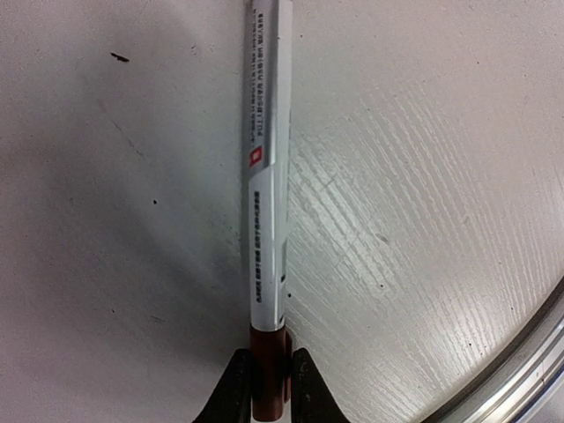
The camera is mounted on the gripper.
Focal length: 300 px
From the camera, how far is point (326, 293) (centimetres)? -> 9.4 cm
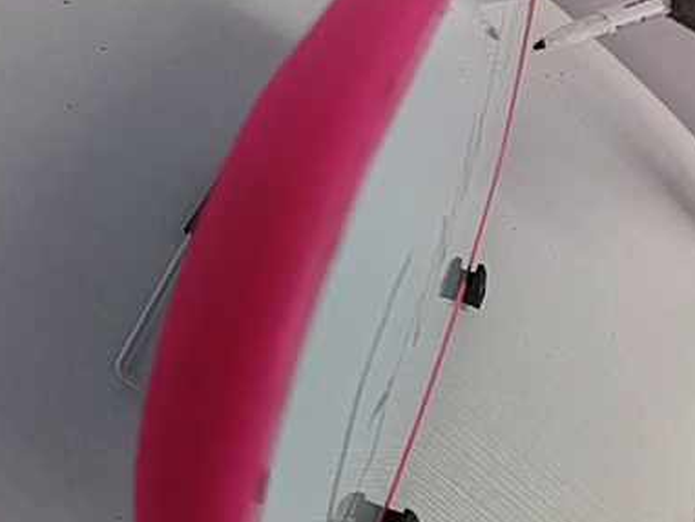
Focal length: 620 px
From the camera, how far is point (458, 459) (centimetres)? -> 33.7 cm
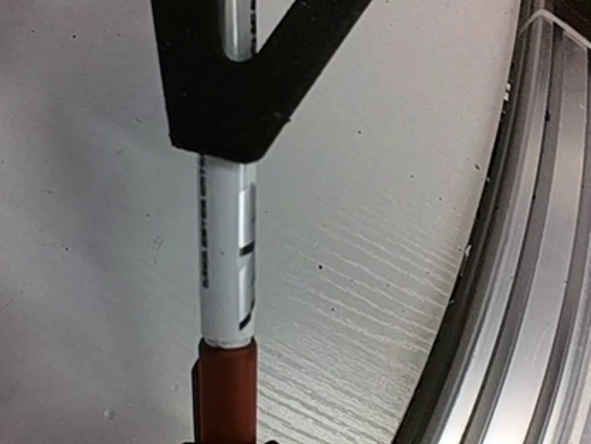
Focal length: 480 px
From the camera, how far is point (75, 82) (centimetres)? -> 17.9 cm
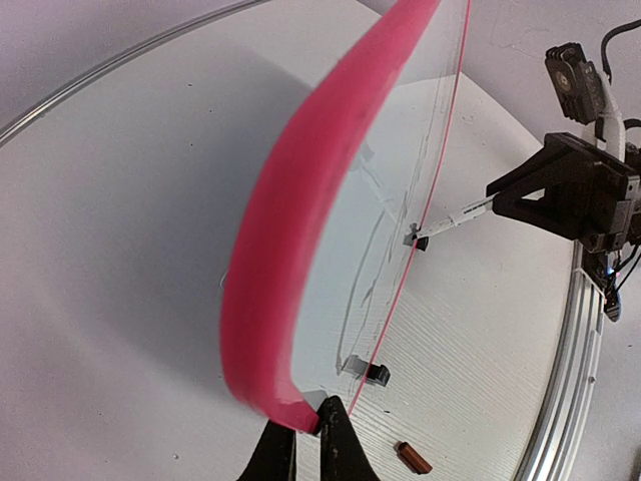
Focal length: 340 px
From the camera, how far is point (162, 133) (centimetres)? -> 33.8 cm
